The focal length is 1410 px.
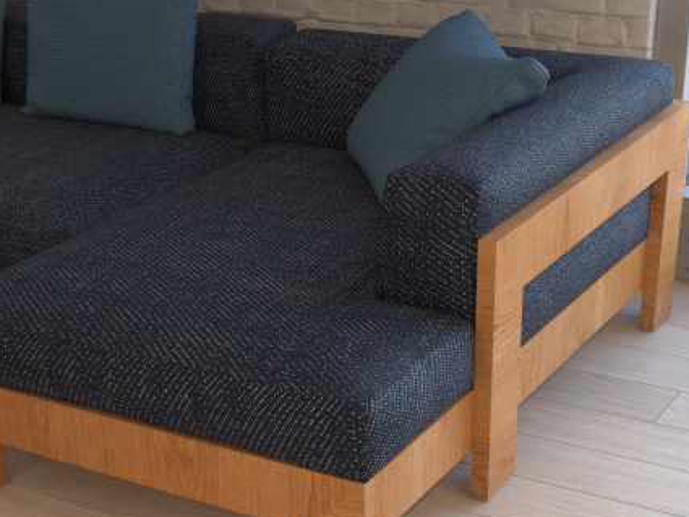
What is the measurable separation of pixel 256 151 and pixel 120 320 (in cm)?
106

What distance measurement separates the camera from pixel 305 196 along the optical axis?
10.5ft

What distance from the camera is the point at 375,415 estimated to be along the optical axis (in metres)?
2.33

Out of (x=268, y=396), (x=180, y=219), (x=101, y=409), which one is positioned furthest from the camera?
(x=180, y=219)

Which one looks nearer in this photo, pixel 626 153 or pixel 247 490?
pixel 247 490

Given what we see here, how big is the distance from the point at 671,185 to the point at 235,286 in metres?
1.21

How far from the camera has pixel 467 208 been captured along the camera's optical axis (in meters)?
2.57

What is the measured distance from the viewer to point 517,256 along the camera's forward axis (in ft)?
8.74

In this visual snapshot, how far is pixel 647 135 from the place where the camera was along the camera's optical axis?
3185 millimetres

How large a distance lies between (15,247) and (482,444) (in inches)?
46.7

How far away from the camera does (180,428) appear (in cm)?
253

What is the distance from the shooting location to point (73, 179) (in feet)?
11.0

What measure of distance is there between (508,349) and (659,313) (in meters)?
0.94

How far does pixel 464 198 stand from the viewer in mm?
2573

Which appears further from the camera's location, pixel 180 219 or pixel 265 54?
pixel 265 54

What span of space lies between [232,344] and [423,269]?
0.39m

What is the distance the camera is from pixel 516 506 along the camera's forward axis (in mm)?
2735

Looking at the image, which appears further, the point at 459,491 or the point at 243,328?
the point at 459,491

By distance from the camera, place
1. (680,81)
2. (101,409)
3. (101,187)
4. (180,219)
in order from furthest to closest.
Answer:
(680,81) > (101,187) > (180,219) > (101,409)

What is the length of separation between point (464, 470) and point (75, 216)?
1055 mm

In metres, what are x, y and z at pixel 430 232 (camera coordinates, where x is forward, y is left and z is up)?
(2.61, -0.15, 0.04)

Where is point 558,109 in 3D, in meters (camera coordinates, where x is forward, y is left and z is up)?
(2.97, -0.43, 0.29)

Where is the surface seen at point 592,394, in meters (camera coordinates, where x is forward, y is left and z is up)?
(3.19, -0.56, -0.31)
